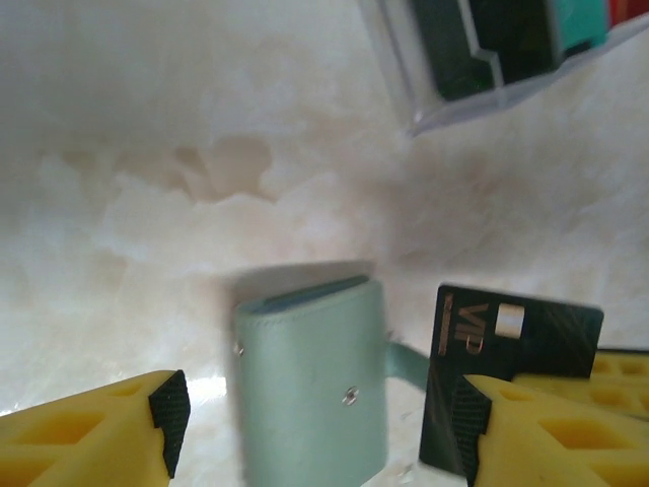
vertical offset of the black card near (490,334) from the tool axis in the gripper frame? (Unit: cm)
It's 2 cm down in the gripper's frame.
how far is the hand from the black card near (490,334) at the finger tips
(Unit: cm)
I estimate 8 cm.
